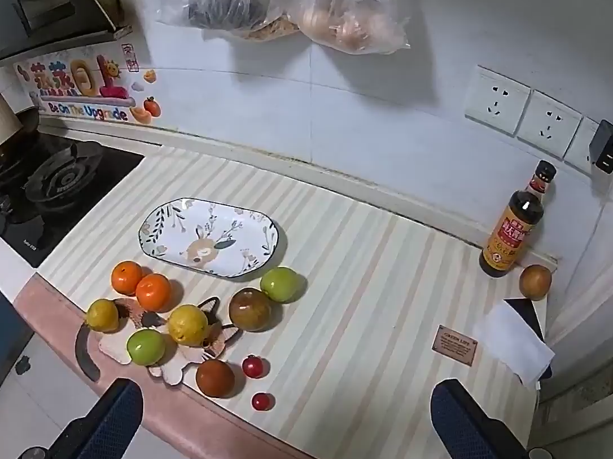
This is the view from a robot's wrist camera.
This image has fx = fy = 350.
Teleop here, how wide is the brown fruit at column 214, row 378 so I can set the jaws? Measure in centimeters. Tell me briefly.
Looks like 5.4 centimetres.
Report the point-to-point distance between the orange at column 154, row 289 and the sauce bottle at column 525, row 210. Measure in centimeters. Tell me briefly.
They're about 60.9 centimetres apart.
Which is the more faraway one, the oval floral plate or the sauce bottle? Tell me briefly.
The oval floral plate.
